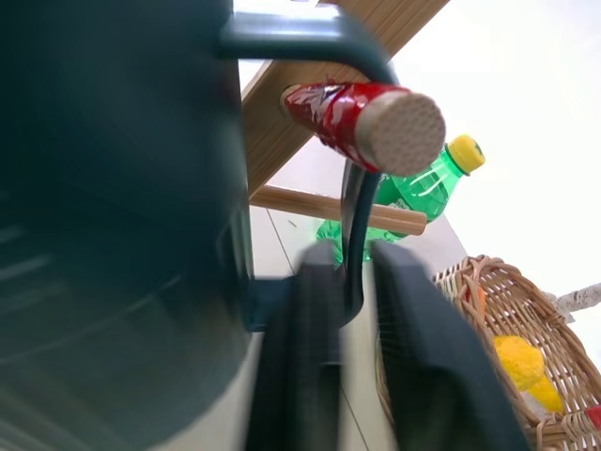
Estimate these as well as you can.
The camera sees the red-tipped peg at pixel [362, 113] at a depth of 6 cm.
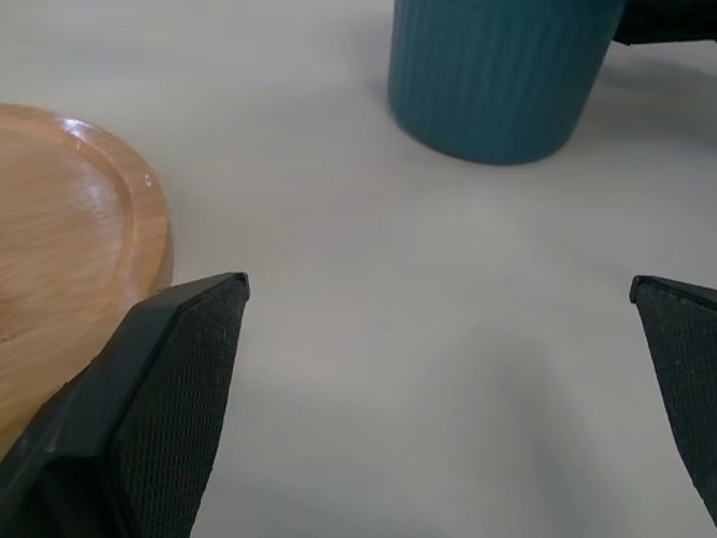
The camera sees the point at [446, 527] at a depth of 11 cm.
